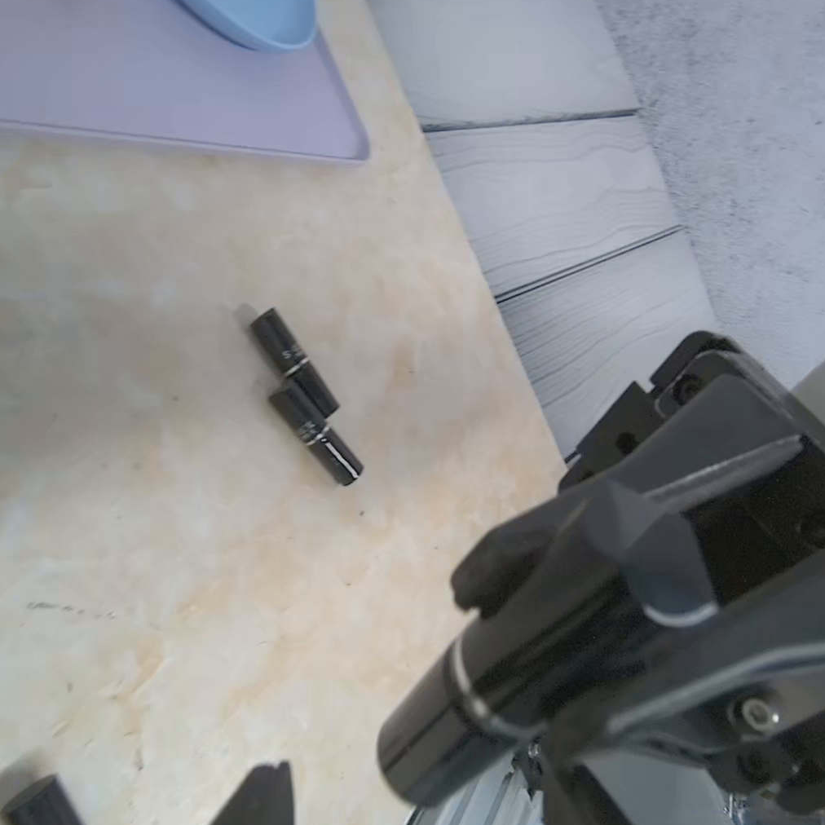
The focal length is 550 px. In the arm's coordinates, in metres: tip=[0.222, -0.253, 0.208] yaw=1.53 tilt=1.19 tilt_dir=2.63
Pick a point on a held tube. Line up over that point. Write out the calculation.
Held tube: at (437, 724)
Where the gripper would land: (30, 788)
Offset right in the image ≈ 0.002 m
Offset up in the image ≈ 0.008 m
Image right, in the arm's axes = (cos(yaw), sin(yaw)) = (cos(1.53), sin(1.53)) = (0.041, 0.999)
Image up, in the arm's axes = (-sin(yaw), cos(yaw)) = (-0.999, 0.041)
Move = offset right × image right + offset up × image up = 0.002 × (0.041, 0.999) + 0.008 × (-0.999, 0.041) = (-0.008, 0.002) m
New position = tip + move = (0.222, -0.253) + (-0.008, 0.002) = (0.214, -0.251) m
Distance to move = √((-0.008)² + 0.002²) = 0.008 m
Lined up before the move (within 0.02 m)? 0.008 < 0.02, so yes
